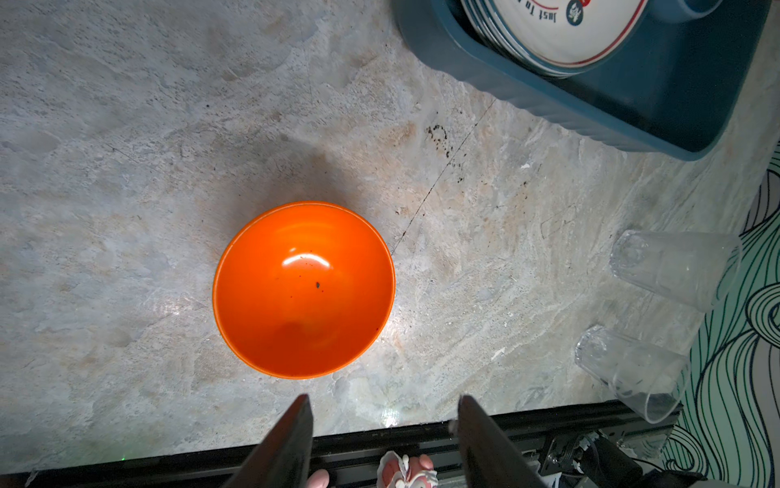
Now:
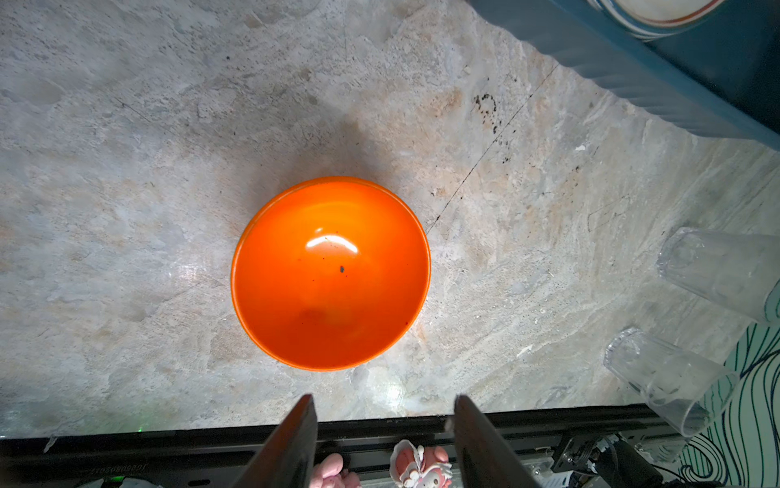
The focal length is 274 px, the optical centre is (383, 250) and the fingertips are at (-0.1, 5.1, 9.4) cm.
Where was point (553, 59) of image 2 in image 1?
[490, 95]
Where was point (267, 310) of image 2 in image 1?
[247, 325]
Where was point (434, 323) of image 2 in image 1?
[409, 332]
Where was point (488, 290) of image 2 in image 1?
[457, 297]
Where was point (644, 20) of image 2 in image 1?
[555, 63]
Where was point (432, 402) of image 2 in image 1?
[414, 410]
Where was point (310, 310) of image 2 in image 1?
[288, 323]
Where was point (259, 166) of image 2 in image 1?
[238, 196]
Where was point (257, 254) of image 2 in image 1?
[236, 274]
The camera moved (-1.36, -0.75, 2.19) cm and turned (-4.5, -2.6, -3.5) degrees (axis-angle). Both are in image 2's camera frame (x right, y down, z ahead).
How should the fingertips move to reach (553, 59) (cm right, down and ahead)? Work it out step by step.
Same point in image 1: (490, 95)
Lens distortion: small
Without the rotation = (490, 95) rotated by (4.5, 2.6, 3.5) degrees = (521, 69)
Shift in x = 521 - 553 = -32 px
Pixels from centre = 521 - 383 = 138 px
Depth = (focal length * move right - pixels from centre * move ahead) / shift = (274 * (-1.36) - 138 * 2.19) / (-32) = (-372.64 - 302.22) / (-32) = -674.86 / (-32) = 21.1 cm
Right of the camera ~ 13.1 cm
Down from the camera ~ -13.8 cm
Offset = (right, down, depth) - fingertips = (13.1, -13.8, 21.1) - (-0.1, 5.1, 9.4) = (13.2, -18.9, 11.7) cm
Between the fingers? no
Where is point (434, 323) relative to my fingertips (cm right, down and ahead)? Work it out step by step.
Same point in image 1: (409, 332)
Lens distortion: small
Without the rotation = (409, 332) rotated by (4.5, 2.6, 3.5) degrees = (417, 311)
Shift in x = 417 - 434 = -17 px
Pixels from centre = 417 - 383 = 34 px
Depth = (focal length * move right - pixels from centre * move ahead) / shift = (274 * (-1.36) - 34 * 2.19) / (-17) = (-372.64 - 74.46) / (-17) = -447.1 / (-17) = 26.3 cm
Right of the camera ~ 4.9 cm
Down from the camera ~ 6.6 cm
Offset = (right, down, depth) - fingertips = (4.9, 6.6, 26.3) - (-0.1, 5.1, 9.4) = (5.0, 1.5, 16.9) cm
Between the fingers? no
